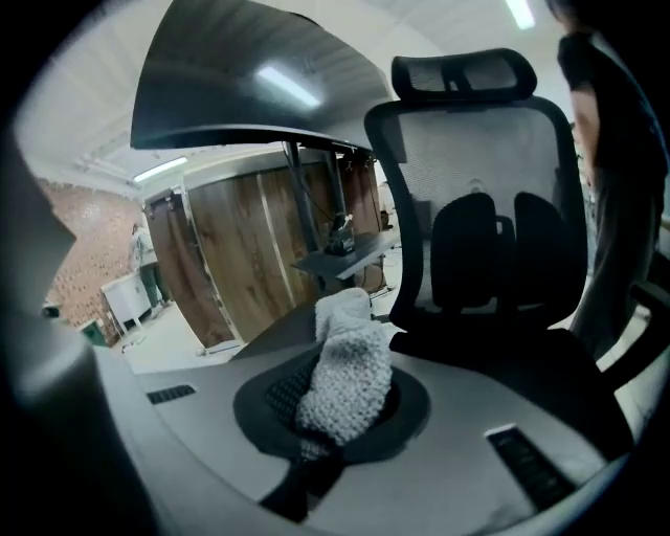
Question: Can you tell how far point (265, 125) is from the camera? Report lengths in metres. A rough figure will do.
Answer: 0.31 metres.

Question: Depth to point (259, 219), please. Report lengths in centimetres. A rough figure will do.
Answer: 70 centimetres.

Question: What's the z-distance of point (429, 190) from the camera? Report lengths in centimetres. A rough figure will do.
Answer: 29 centimetres.

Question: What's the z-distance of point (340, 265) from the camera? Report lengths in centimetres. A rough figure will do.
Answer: 45 centimetres.

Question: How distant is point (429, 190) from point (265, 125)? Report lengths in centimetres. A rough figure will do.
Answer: 44 centimetres.

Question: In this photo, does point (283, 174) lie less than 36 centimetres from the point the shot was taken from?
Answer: No.

